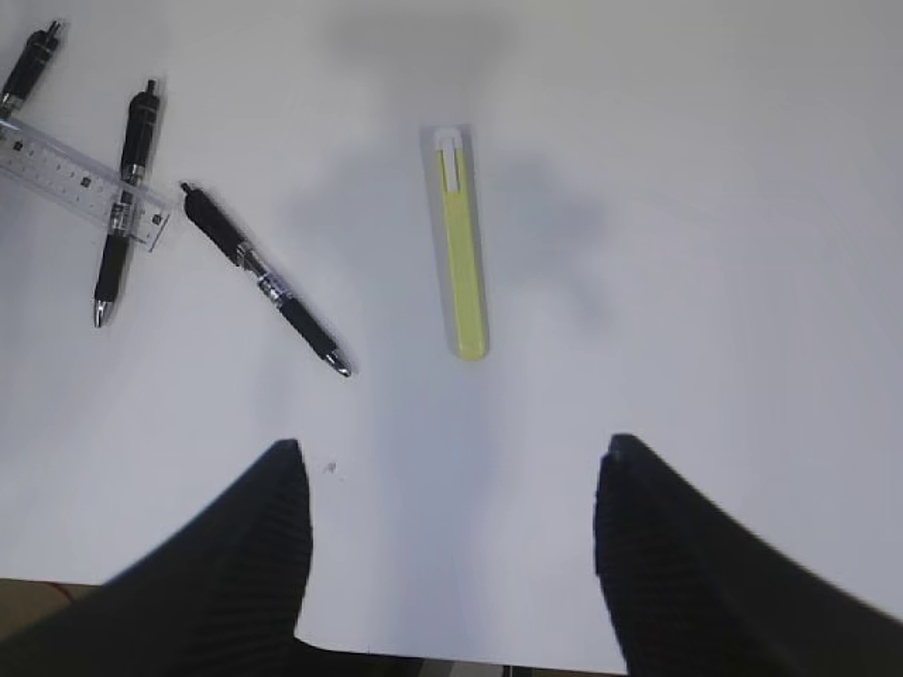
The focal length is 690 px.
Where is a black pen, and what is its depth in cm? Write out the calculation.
Location: (202, 210)
Edges: (185, 192), (350, 372)
Size in the image = √((350 - 185)² + (372 - 192)²) = 244 px
True size ≈ 14.1 cm
Distance from the camera = focal length × true size / size in the image = 690 × 14.1 / 244 = 39.9 cm
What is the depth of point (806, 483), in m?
0.35
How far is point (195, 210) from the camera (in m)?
0.40
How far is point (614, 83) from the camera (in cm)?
37.9
